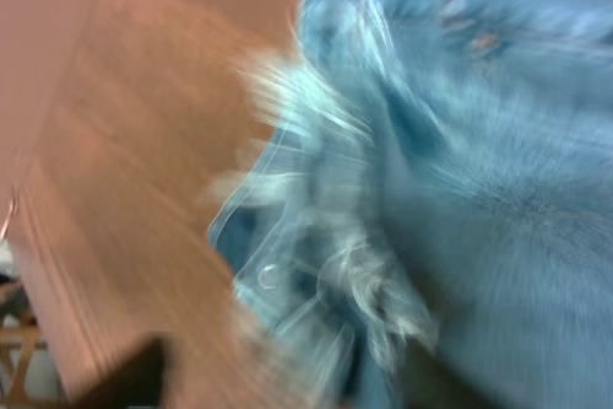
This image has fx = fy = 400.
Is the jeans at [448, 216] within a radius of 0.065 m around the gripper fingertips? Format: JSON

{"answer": false}

